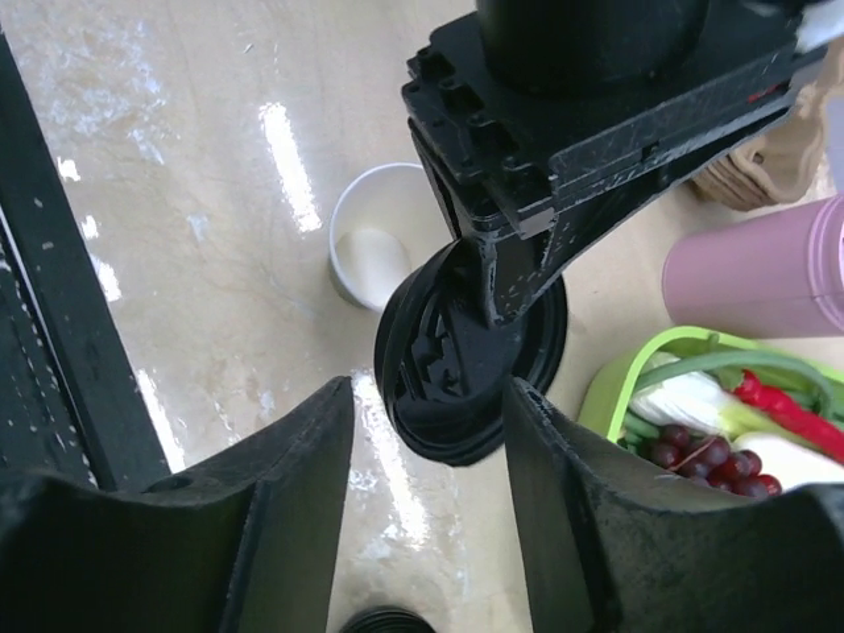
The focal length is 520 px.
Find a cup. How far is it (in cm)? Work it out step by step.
Position in the image: (760, 277)
Edges: (753, 219), (753, 336)
Span in the image = 336 − 219 = 117 px
True span ≈ 9.4 cm
Distance from the camera = focal length × true span ÷ span in the image = 520 × 9.4 ÷ 117 = 41.8 cm
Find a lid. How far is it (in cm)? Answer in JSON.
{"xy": [443, 368], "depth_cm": 20.9}
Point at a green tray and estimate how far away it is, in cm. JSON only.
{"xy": [611, 389], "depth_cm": 38.7}
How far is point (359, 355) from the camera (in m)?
0.388
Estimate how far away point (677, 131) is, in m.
0.128
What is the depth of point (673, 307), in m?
0.474
